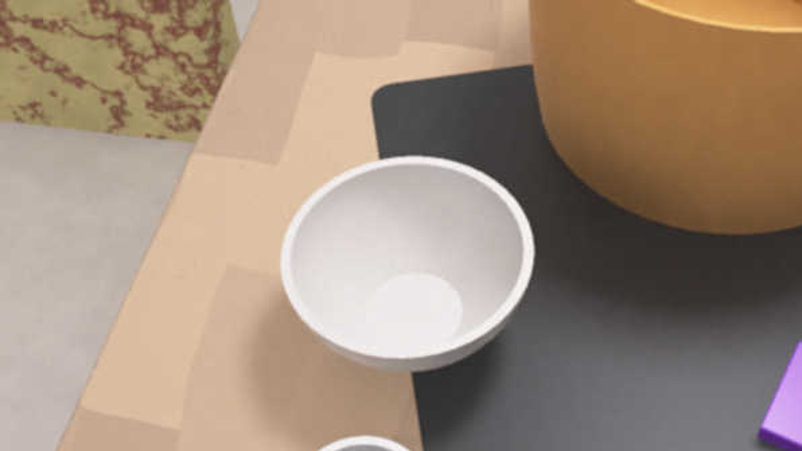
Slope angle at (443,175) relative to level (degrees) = 80
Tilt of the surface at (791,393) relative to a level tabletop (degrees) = 0
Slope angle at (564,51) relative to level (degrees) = 88
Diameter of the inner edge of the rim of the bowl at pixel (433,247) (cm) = 10.7
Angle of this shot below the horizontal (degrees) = 51
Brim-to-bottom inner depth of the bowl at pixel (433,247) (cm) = 5.0
